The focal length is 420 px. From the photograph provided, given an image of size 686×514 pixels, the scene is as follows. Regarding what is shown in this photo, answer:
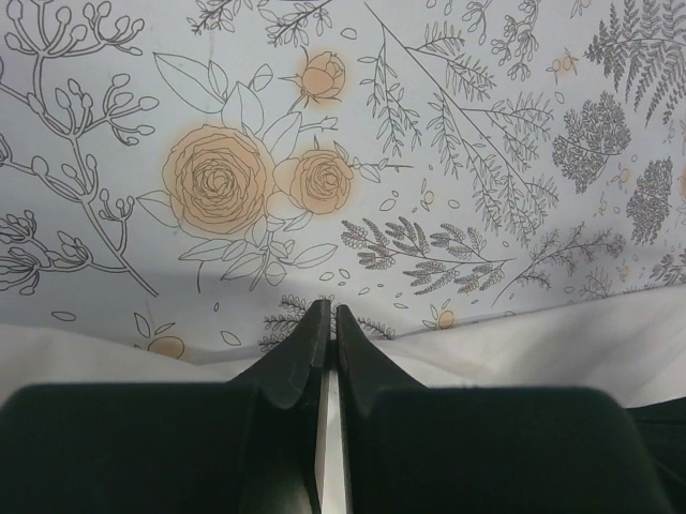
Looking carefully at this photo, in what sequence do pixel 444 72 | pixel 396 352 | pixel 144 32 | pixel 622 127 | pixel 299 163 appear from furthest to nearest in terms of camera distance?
pixel 622 127, pixel 396 352, pixel 444 72, pixel 299 163, pixel 144 32

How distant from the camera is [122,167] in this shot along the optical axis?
0.441ft

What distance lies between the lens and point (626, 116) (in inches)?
10.11

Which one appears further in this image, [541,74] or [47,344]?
[541,74]

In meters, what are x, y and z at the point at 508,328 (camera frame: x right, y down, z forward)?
(0.102, 0.039, 0.245)

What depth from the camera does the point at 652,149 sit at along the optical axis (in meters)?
0.279

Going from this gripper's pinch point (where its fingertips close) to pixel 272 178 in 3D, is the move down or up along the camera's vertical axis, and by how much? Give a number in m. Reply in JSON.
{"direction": "up", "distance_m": 0.049}

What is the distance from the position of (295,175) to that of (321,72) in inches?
1.57

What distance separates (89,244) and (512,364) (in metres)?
0.235

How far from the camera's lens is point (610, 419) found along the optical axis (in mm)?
32

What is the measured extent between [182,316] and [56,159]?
65mm

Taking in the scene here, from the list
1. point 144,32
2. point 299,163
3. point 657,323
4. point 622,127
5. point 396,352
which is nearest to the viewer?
point 144,32

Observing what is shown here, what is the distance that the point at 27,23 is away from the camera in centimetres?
11.5

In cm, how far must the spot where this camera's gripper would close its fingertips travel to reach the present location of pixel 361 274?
4.4

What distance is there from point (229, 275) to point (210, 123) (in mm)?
55

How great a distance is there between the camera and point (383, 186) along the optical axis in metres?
0.184

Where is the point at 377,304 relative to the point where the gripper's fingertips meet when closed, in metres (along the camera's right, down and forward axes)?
(0.022, 0.002, 0.048)

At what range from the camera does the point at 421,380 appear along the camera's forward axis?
0.216 m

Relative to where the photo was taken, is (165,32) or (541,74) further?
(541,74)

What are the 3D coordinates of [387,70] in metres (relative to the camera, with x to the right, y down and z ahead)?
(0.022, -0.078, 0.171)

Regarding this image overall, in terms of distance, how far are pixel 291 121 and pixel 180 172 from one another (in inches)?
1.77

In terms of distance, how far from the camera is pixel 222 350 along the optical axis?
0.166m

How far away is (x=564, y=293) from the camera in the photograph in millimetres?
269

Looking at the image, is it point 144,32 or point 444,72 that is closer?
point 144,32

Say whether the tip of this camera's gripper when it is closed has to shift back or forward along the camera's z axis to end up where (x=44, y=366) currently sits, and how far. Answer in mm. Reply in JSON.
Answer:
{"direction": "back", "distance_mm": 21}

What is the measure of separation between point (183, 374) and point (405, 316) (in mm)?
107

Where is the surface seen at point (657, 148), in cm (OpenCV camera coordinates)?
(22.0, -7.7, 28.2)
